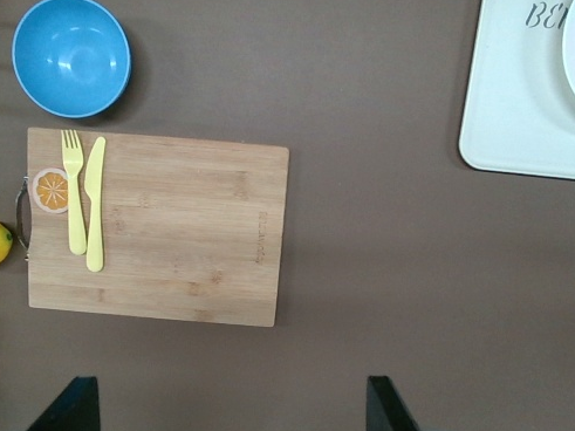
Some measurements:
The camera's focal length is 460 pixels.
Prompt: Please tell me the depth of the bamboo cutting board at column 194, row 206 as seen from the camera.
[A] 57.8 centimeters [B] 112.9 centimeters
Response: A

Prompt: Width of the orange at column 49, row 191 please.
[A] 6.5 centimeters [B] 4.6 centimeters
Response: B

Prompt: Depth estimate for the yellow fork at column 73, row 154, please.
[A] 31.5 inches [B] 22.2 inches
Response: B

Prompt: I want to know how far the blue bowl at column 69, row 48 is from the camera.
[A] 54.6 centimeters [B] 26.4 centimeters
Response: A

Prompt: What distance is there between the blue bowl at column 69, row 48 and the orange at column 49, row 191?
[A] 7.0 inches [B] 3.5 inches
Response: A

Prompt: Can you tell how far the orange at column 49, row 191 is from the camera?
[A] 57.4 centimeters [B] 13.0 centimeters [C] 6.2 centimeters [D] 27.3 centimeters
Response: A

